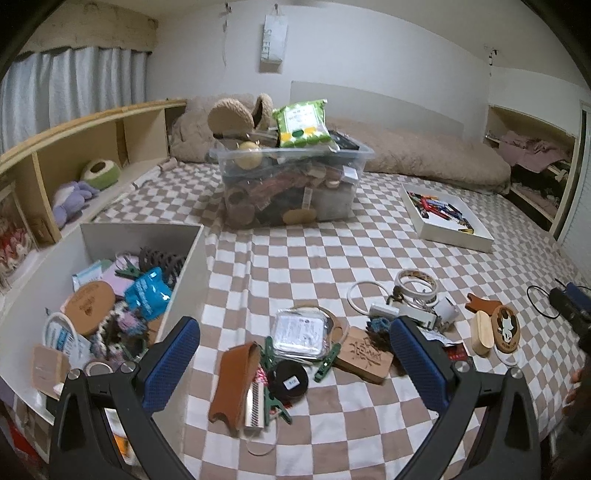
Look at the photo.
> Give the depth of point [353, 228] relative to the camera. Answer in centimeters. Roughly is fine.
56 centimeters.
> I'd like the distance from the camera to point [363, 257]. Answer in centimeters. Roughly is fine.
46 centimeters.
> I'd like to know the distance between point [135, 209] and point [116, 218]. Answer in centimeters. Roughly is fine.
7 centimeters.
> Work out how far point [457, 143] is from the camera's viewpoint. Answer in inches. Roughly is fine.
38 inches.
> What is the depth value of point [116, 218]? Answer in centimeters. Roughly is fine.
50 centimeters.
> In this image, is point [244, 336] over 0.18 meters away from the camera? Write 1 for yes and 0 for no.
1
